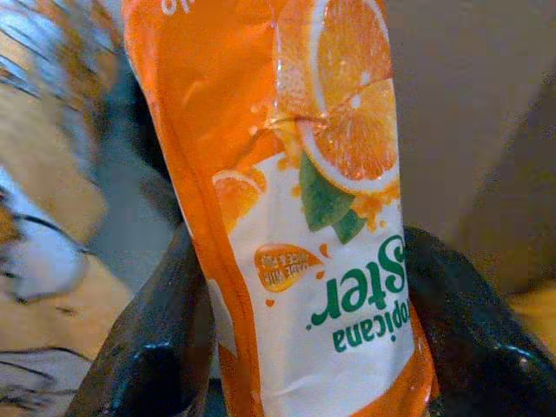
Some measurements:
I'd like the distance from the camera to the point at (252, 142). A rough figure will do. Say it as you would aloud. Six centimetres.
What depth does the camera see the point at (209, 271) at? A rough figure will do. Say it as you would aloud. Seven centimetres.
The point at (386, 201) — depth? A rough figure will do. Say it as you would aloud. Seven centimetres.
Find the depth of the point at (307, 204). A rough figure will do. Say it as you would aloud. Seven centimetres.
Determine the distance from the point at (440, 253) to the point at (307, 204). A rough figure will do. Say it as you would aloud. Four centimetres.
